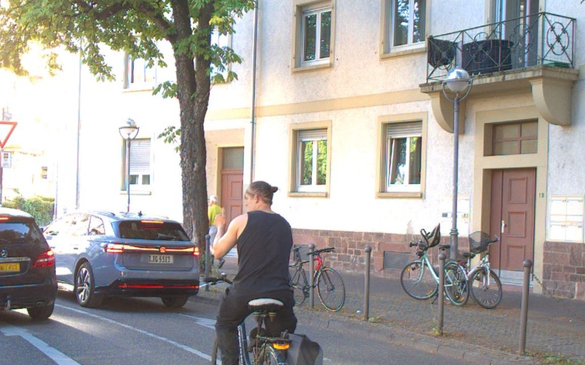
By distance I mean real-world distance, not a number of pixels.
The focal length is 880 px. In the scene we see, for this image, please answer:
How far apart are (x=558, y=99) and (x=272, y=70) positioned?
9010mm

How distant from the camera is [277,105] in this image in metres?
23.2

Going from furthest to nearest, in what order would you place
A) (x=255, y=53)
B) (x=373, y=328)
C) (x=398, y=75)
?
(x=255, y=53) > (x=398, y=75) > (x=373, y=328)

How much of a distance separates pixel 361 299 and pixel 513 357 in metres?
5.88

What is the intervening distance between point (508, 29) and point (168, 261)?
907 cm

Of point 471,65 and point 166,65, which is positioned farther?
point 166,65

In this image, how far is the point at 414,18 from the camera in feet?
66.4

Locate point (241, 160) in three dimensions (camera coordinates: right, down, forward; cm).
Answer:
(-151, -63, 2623)

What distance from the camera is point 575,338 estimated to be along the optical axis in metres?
11.1

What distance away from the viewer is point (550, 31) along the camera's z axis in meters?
17.0

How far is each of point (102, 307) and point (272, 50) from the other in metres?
11.1

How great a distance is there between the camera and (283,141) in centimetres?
2302

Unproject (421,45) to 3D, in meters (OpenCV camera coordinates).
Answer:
(2.86, -2.91, 20.07)

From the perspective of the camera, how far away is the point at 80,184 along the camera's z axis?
28.0 meters

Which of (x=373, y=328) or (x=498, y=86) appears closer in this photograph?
(x=373, y=328)

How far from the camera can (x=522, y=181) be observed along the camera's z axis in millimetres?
17779

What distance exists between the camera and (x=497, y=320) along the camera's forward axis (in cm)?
1285

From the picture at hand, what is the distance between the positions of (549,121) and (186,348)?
9.54 meters

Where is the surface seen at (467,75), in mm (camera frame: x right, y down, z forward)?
(3400, -1989, 17525)

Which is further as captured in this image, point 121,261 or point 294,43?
point 294,43

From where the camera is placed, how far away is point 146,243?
13743mm

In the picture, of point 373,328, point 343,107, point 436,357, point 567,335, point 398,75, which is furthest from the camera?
point 343,107

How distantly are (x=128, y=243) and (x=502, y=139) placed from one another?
27.6 ft
